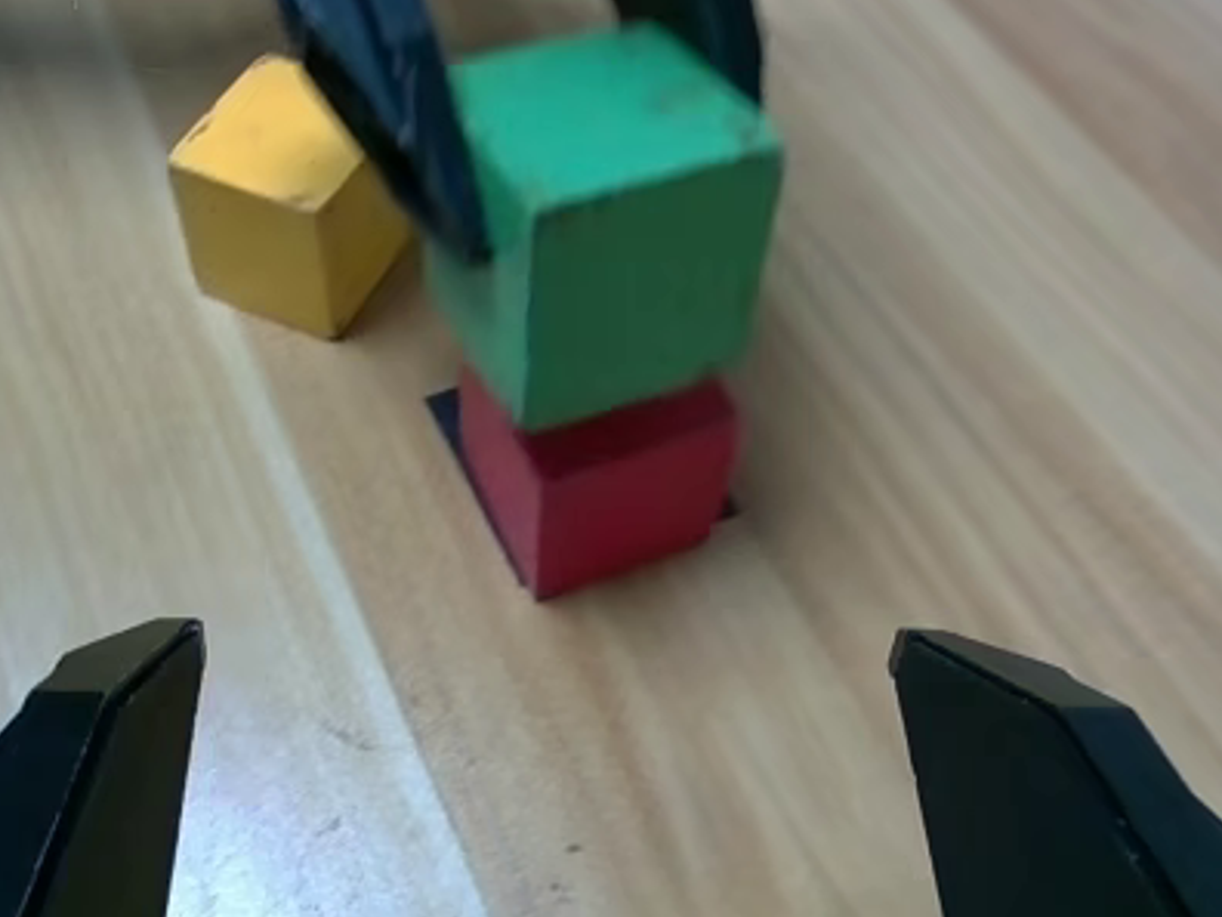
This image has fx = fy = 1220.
(1) Looking at this image, is the green block at 631,168 narrow enough for a gripper whose fingers open to 140 mm? Answer yes or no.
Solution: Yes.
(2) The red block at 597,498: which way does the yellow block at 294,230 have to move to get there, right or left?
Solution: Right.
(3) To get the yellow block at 294,230 onto the red block at 597,498, is the required image direction down or up?
Solution: Down.
(4) Which side of the image would the green block at 631,168 move toward on its way to the yellow block at 294,230, the left or the right?
Solution: Left.
